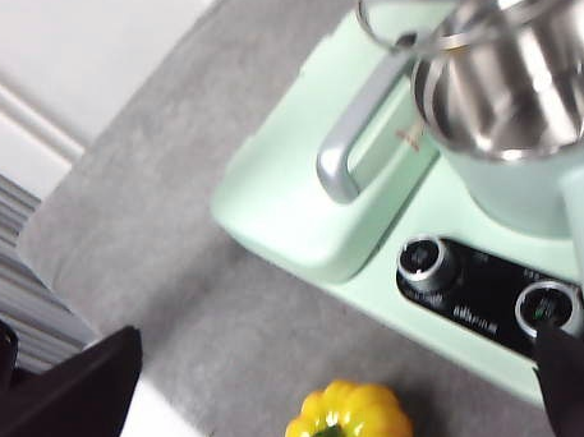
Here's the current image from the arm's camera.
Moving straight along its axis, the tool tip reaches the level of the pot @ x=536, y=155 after 17.2 centimetres.
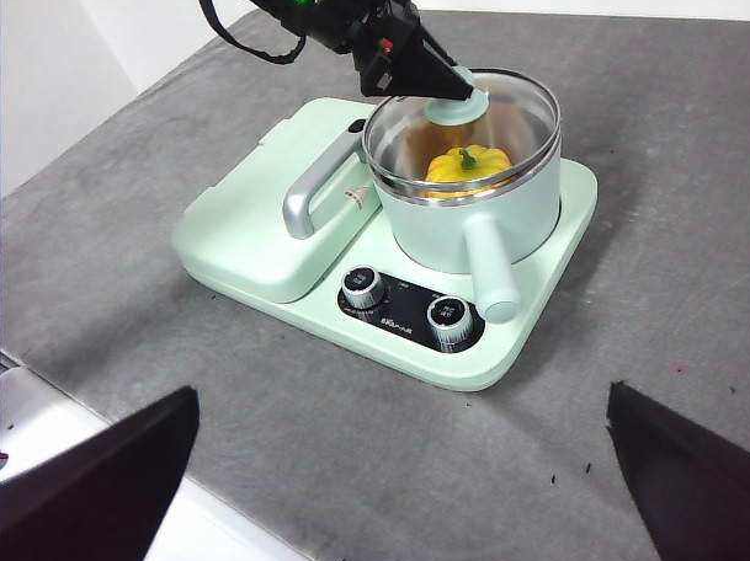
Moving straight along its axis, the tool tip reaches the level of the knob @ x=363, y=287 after 31.8 centimetres.
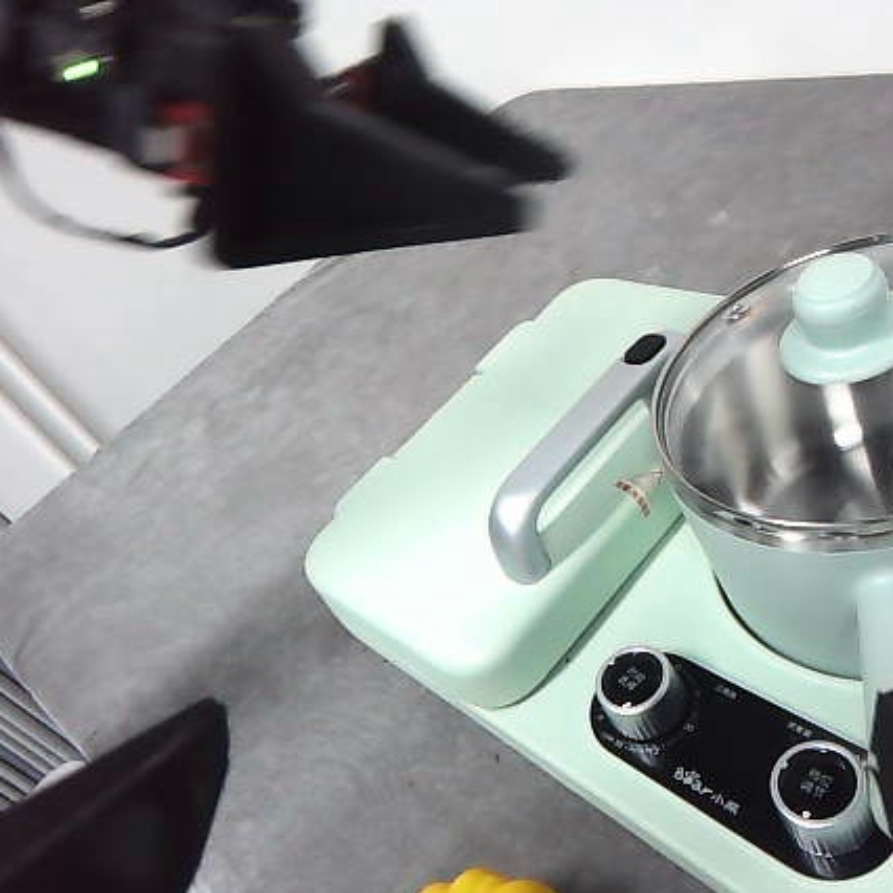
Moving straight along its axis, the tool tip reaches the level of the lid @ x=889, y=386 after 22.2 centimetres.
